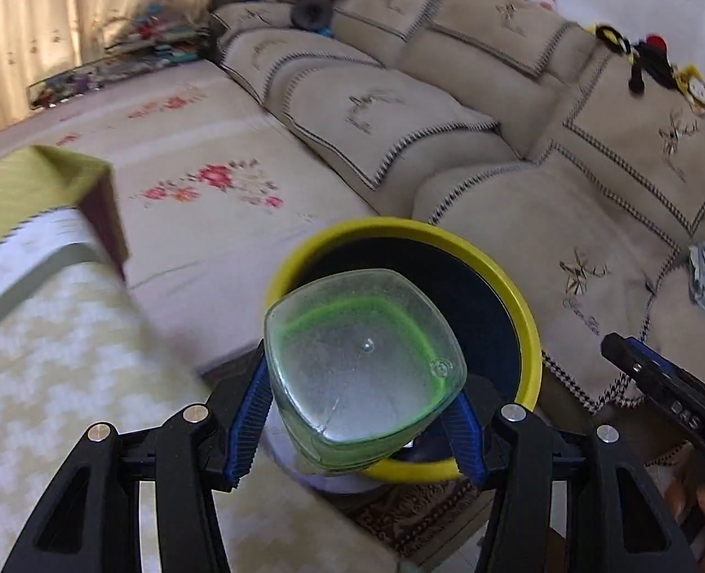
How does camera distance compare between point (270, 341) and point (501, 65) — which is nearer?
point (270, 341)

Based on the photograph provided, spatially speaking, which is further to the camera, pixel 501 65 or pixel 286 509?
pixel 501 65

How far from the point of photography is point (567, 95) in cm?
89.5

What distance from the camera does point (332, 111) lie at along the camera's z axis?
0.985 metres

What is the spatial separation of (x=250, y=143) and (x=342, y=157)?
1.411ft

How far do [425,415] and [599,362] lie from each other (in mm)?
726

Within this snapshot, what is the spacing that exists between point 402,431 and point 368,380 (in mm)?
15

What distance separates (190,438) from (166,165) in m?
1.247

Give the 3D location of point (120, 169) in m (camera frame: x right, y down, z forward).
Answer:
(-0.855, -0.417, 0.986)

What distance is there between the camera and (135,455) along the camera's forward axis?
0.062 metres

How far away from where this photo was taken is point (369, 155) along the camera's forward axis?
0.906 metres

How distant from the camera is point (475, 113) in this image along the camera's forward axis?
1055 millimetres

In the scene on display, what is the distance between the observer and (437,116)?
0.928m

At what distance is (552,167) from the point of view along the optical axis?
0.958 metres

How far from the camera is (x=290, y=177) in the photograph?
1092mm

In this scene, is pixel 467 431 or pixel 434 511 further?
pixel 434 511

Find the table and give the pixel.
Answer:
(21,398)

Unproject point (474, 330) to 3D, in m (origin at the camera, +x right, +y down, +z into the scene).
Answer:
(0.129, 0.047, 0.343)
